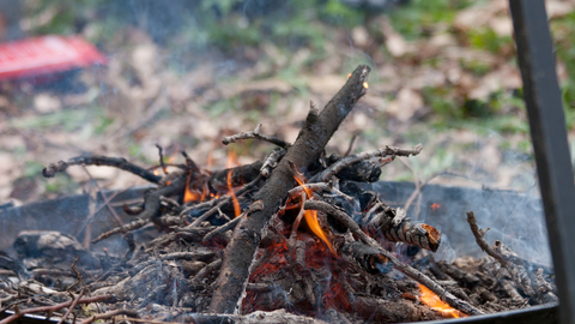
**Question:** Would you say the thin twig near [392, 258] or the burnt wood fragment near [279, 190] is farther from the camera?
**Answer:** burnt wood fragment

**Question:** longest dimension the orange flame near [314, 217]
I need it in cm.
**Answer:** 12.3

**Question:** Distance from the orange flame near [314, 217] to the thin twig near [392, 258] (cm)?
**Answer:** 13.6

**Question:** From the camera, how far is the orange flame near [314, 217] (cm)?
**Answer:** 80.7

